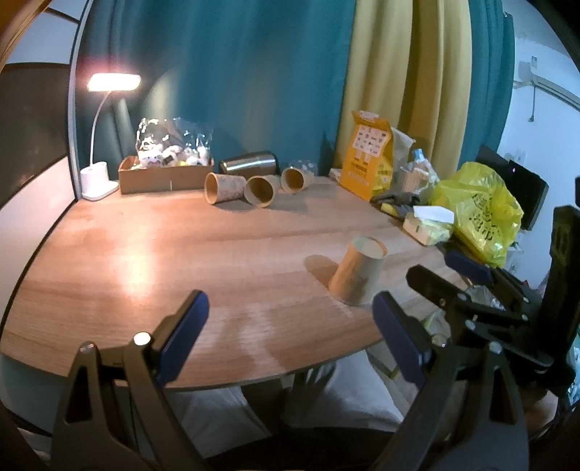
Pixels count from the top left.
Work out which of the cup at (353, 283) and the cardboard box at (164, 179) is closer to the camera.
The cup.
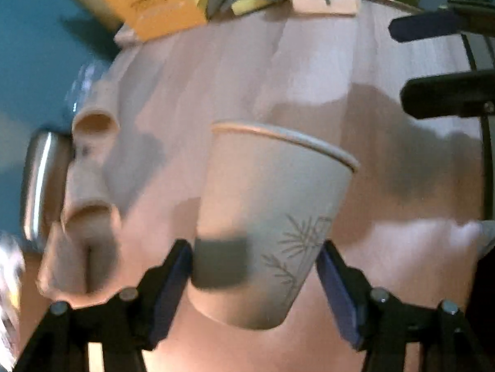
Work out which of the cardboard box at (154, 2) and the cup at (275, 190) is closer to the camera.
The cup.
